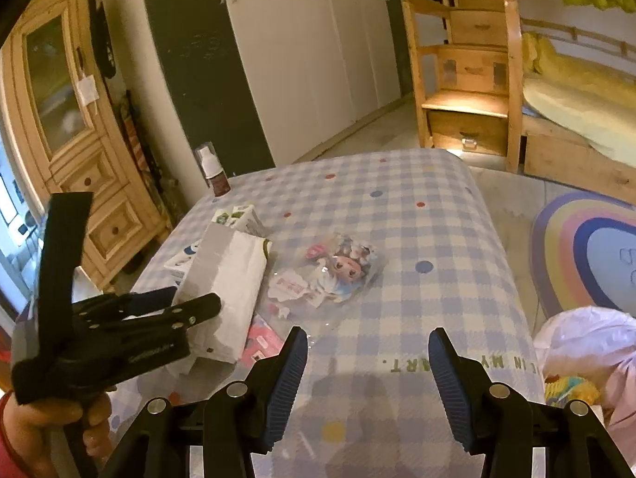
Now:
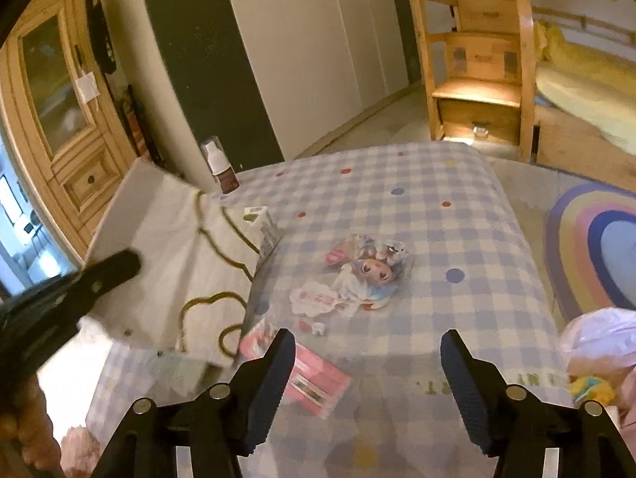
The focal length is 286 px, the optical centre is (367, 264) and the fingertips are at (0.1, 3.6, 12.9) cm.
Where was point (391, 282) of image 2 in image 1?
[358, 280]
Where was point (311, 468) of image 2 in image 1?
[290, 452]
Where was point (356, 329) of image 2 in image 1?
[322, 316]
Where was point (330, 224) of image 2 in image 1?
[313, 223]
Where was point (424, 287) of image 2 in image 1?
[394, 277]
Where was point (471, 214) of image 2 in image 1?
[444, 213]
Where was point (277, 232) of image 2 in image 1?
[263, 229]
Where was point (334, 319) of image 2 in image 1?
[301, 306]
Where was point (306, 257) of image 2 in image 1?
[289, 252]
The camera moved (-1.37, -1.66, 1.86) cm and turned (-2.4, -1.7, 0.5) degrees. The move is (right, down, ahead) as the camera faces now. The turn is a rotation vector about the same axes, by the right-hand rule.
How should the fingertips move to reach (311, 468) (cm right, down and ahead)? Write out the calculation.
In image 1: (290, 452)
Lens distortion: too large to triangulate
Depth ~ 13.5 cm
Right of the camera ~ -3.3 cm
Down from the camera ~ 12.0 cm
Offset = (right, down, depth) - fingertips = (-3.3, 12.0, 13.5) - (0.1, 3.6, 12.9) = (-3.4, 8.4, 0.6) cm
Would the fingertips close on that exact spot? no
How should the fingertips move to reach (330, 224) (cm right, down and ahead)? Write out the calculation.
In image 1: (313, 223)
Lens distortion: small
Without the rotation = (313, 223) rotated by (2.4, 1.7, -0.5) degrees = (321, 211)
Disparity in y = 211 - 224 = -13 px
Pixels from centre = 211 - 264 = -53 px
Depth = (focal length * move down - pixels from centre * move ahead) / disparity = (286 * (-1.66) - (-53) * 1.86) / (-13) = (-474.76 - (-98.58)) / (-13) = -376.18 / (-13) = 28.9 cm
Right of the camera = (x - centre x) * depth / focal length = (330 - 367) * 28.9 / 286 = -3.7 cm
Down from the camera = (y - centre y) * depth / focal length = (224 - 264) * 28.9 / 286 = -4.0 cm
Offset = (right, down, depth) - fingertips = (-3.7, -4.0, 28.9) - (0.1, 3.6, 12.9) = (-3.8, -7.6, 16.0) cm
Would the fingertips close on that exact spot? no
